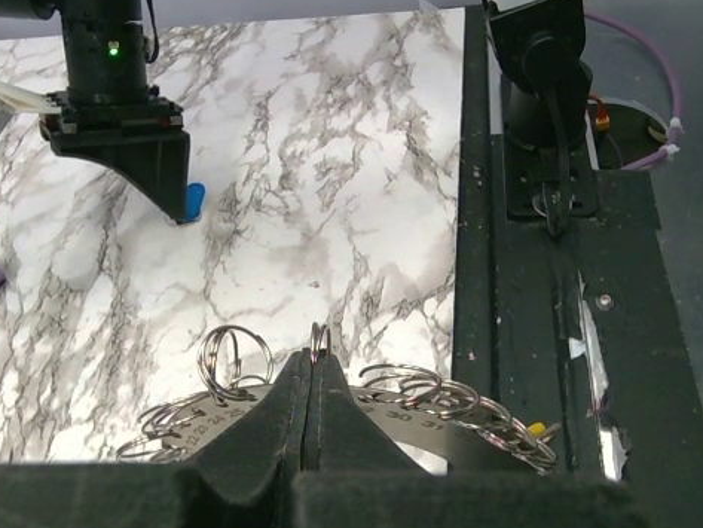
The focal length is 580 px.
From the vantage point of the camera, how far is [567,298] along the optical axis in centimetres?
42.1

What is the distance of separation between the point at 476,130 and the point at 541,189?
0.106 metres

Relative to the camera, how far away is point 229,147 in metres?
0.585

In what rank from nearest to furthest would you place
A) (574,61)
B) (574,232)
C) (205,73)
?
(574,61) < (574,232) < (205,73)

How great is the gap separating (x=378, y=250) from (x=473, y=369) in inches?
5.04

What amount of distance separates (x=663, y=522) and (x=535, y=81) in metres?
0.299

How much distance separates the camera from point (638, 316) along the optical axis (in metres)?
0.402

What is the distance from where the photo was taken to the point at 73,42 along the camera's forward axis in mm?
407

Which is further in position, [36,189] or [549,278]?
[36,189]

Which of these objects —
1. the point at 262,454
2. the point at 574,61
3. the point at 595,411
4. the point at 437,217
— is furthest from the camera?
the point at 437,217

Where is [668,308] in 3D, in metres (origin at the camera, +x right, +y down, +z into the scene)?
(0.218, 0.031, 0.402)

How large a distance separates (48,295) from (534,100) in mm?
432

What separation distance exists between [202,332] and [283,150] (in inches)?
8.31

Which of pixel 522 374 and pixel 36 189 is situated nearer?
pixel 522 374

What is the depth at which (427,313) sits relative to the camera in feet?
1.403

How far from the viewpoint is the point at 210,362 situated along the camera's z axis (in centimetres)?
41.8

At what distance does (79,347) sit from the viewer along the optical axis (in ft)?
1.474

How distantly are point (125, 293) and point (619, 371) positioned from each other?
0.379m

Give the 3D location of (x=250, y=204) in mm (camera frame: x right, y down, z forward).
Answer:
(-91, -53, 527)

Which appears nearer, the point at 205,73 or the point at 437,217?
the point at 437,217

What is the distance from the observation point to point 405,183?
0.518 m

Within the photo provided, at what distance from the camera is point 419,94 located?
59.9 centimetres

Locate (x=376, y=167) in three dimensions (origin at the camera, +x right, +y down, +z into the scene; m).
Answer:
(0.023, -0.087, 0.536)
